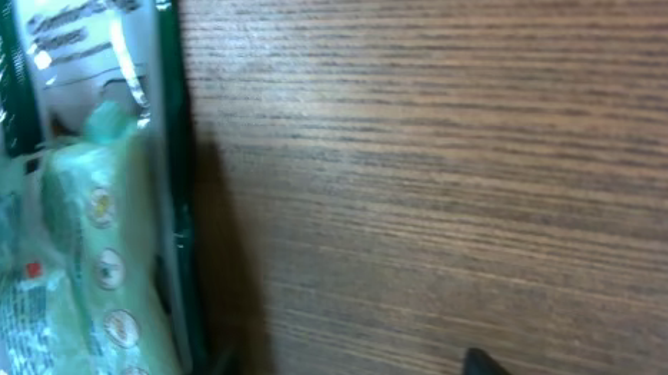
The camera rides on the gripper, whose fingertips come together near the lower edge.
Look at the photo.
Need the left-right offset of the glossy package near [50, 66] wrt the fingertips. left by 0.112 meters
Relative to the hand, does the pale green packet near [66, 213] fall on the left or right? left
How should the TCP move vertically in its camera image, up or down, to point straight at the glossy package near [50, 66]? up
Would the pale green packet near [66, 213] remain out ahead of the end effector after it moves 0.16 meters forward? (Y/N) N
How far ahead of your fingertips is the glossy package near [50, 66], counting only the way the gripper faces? 0.104 meters
